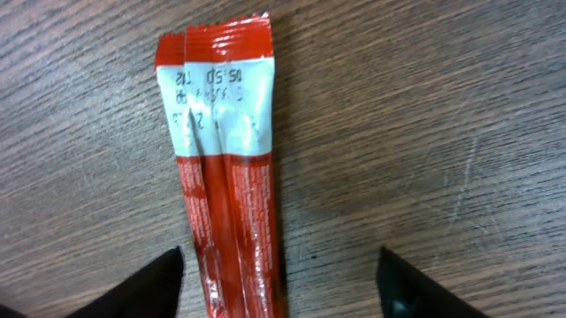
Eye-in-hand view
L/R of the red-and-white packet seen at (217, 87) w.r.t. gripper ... Left
